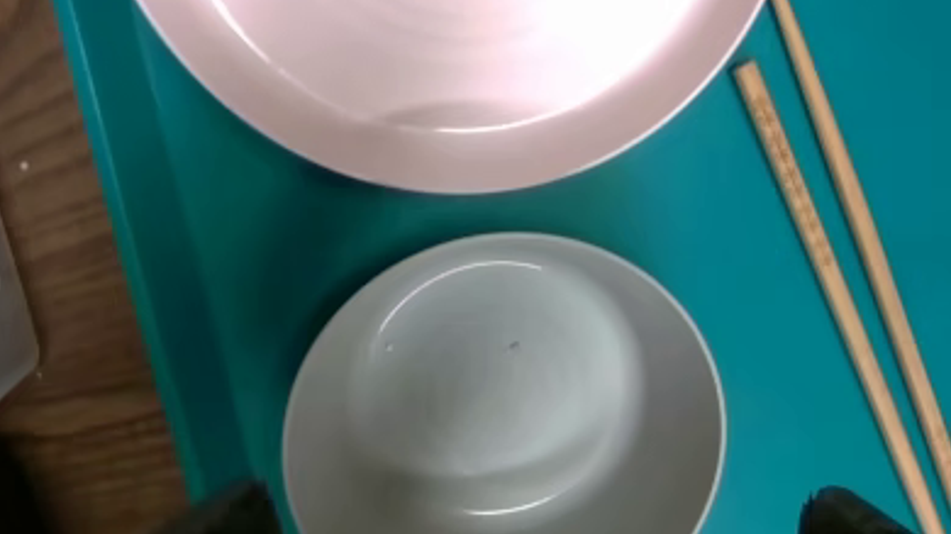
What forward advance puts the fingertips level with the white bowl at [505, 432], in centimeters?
13.2
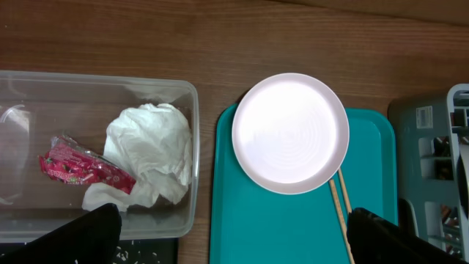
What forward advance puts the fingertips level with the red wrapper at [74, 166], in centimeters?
20.0
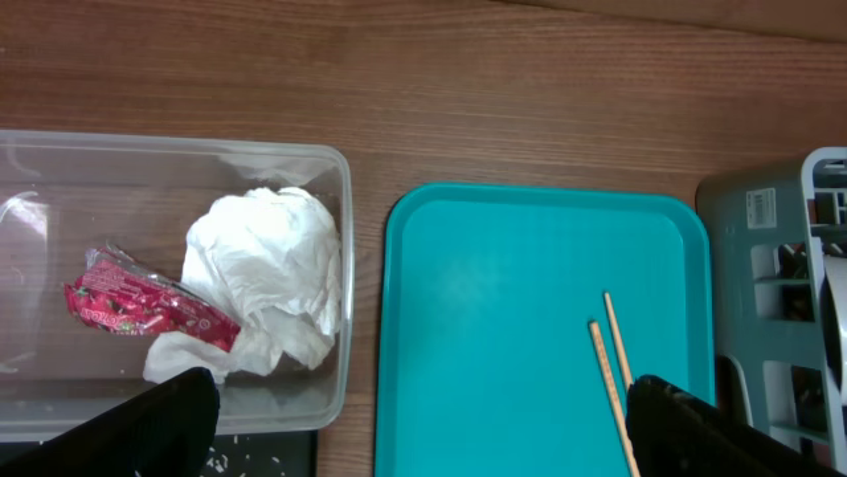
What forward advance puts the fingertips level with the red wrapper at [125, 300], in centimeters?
19.9
